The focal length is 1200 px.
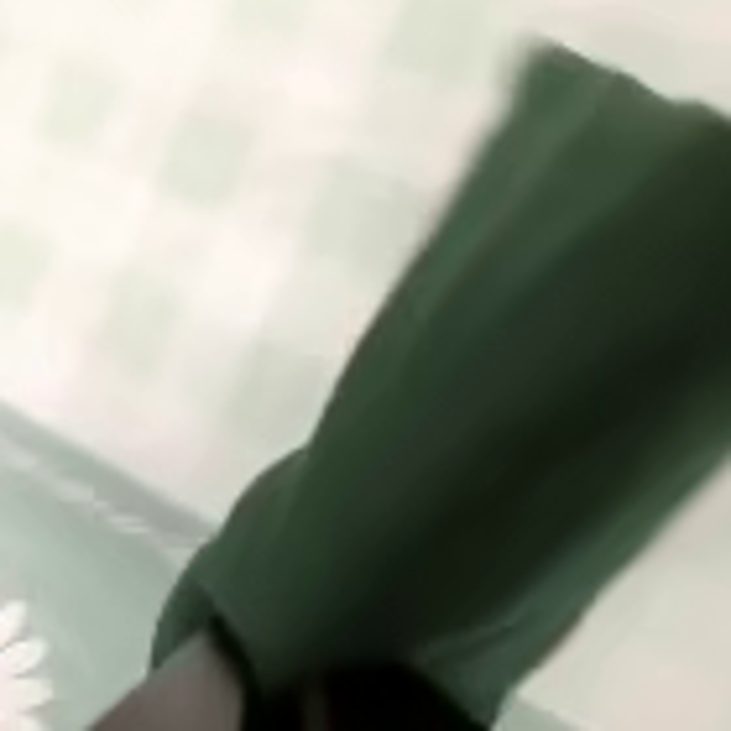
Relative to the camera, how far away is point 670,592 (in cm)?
42.8

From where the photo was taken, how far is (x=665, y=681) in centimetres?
42.6

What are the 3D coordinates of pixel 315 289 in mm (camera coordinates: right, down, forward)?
(-21, -31, 493)

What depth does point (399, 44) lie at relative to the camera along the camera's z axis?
481mm

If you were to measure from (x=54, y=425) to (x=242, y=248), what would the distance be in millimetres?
127

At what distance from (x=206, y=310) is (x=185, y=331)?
14 mm

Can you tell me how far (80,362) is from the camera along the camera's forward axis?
0.544 metres

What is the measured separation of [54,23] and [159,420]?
0.197 metres

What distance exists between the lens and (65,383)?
547mm

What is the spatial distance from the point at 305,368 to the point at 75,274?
0.130 meters

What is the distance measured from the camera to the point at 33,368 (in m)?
0.555

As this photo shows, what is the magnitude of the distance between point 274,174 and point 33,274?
13.6 cm

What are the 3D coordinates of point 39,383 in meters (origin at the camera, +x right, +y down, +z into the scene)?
(-0.154, 0.009, 0.554)

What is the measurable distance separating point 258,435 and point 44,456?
4.58 inches

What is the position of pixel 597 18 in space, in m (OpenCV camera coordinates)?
(0.084, -0.126, 0.447)

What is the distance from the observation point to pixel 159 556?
1.700 feet

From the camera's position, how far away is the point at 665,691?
42.6cm

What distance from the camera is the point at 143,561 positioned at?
521 mm
